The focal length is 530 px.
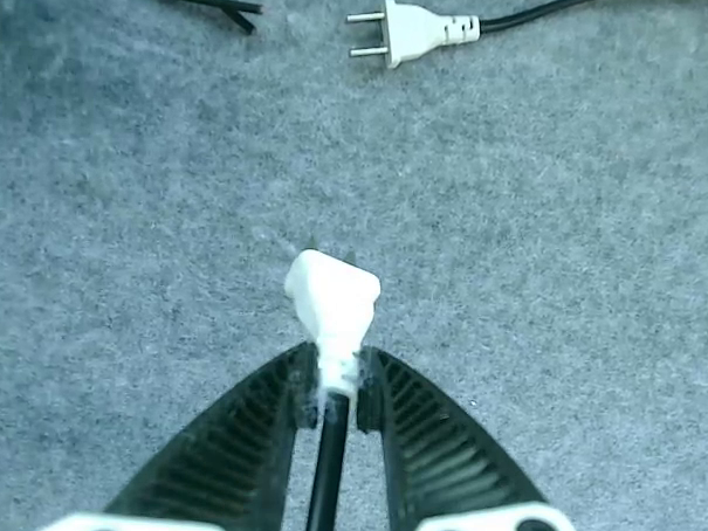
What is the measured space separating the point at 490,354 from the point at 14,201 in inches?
8.13

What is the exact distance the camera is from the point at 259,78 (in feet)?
0.683

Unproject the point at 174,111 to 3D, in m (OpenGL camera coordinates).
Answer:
(-0.070, 0.060, -0.208)

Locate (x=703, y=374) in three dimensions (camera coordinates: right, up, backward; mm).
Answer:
(165, -52, -245)

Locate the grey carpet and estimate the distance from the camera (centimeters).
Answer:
(591, 219), 22.7 centimeters

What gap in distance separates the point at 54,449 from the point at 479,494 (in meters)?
0.214

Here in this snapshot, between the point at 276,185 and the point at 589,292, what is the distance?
145mm

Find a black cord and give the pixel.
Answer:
(328, 464)

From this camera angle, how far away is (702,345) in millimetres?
242

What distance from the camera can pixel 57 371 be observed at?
0.225 meters

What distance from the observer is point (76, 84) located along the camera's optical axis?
0.671 ft

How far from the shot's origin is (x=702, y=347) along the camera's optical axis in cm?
24.3

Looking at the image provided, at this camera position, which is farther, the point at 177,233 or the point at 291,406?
the point at 177,233

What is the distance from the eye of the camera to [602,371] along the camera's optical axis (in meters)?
0.241

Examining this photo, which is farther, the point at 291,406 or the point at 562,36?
the point at 562,36

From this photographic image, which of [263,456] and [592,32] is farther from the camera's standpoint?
[592,32]

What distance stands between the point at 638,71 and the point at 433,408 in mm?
186

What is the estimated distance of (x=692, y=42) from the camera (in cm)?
21.6

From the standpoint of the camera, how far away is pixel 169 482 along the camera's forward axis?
0.084 metres
